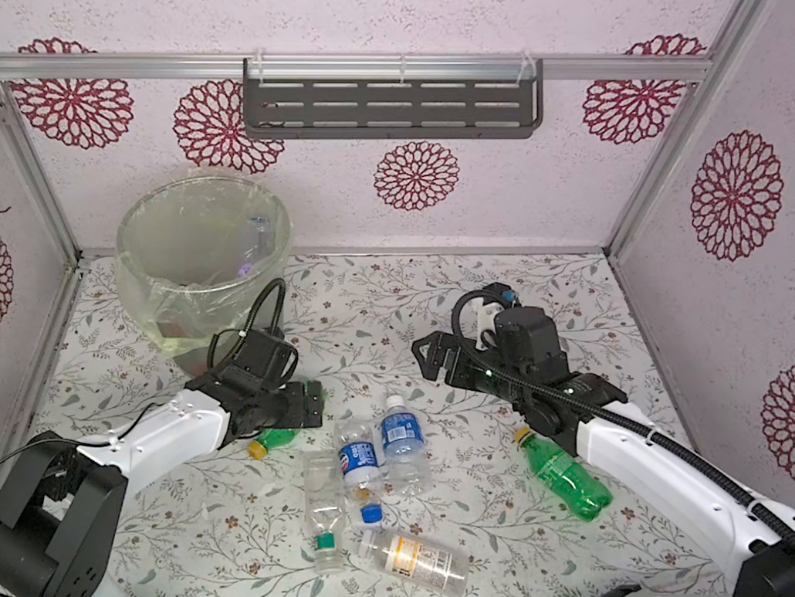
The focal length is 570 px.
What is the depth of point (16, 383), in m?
1.087
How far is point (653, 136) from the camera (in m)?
1.073
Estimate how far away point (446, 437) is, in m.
0.962
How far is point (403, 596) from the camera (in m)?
0.806
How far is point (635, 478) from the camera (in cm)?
53.3
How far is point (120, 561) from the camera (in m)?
0.837
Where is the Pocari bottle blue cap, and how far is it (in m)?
(356, 452), 0.881 m
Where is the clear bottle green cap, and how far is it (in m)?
(325, 466), 0.882 m
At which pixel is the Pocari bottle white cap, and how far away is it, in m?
(404, 466), 0.934 m
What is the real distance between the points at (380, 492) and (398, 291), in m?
0.425
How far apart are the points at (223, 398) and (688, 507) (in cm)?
45.6
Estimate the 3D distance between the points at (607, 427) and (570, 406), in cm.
4.1
